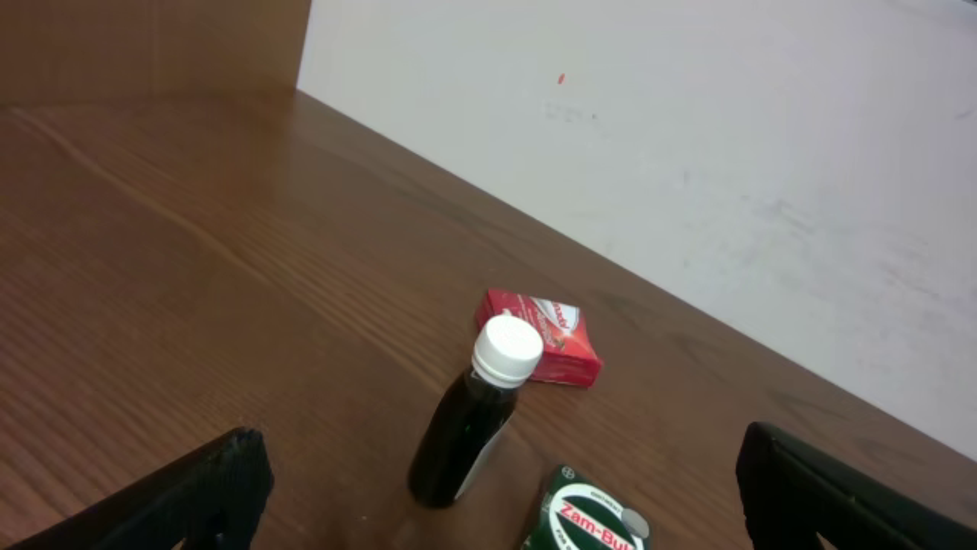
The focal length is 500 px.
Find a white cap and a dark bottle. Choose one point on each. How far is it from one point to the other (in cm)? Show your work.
White cap: pixel (507, 353), depth ≈ 21.7 cm
Dark bottle: pixel (477, 405), depth ≈ 22.8 cm
Offset across the image ≈ 2.9 cm
Depth offset = 22.8 - 21.7 = 1.1 cm
Distance = √(offset across the image² + depth offset²) = √(2.9² + 1.1²) = 3.1 cm
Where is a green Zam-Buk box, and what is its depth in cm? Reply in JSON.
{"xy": [585, 521], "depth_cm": 26.3}
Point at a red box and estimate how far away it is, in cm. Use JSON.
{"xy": [571, 364], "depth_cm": 37.6}
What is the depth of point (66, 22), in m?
0.435
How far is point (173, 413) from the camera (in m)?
0.256
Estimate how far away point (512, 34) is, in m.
0.581
